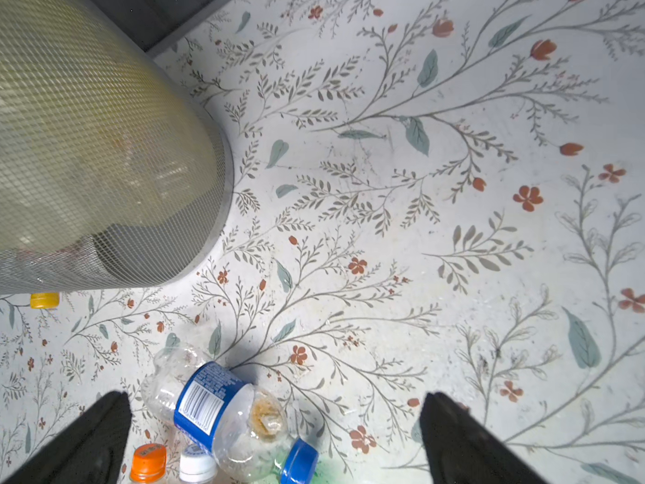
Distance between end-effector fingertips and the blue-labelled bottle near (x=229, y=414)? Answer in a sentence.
The separation between the fingertips and the blue-labelled bottle near (x=229, y=414) measures 167mm.

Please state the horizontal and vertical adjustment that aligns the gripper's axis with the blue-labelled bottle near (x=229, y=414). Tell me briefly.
It's 39mm left and 134mm down.

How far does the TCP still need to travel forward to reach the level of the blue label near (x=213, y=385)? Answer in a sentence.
The approach-axis offset between the TCP and the blue label near (x=213, y=385) is 112mm.

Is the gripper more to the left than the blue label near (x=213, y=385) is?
No

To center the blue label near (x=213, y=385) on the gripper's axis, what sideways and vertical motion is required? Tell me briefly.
Move the gripper 55mm left and 129mm down.

